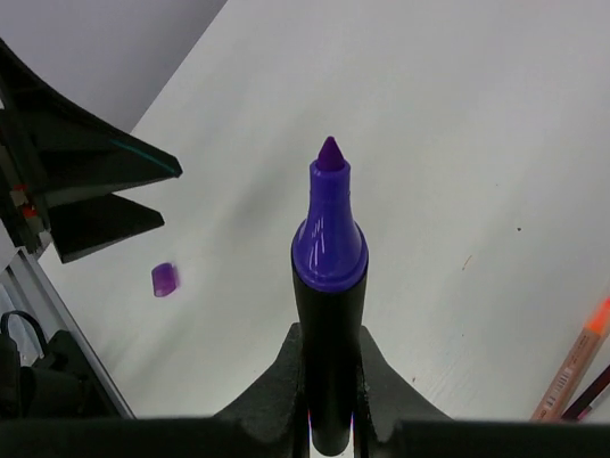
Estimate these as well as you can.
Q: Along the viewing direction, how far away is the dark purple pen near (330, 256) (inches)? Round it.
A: The dark purple pen near (330, 256) sits about 3 in away.
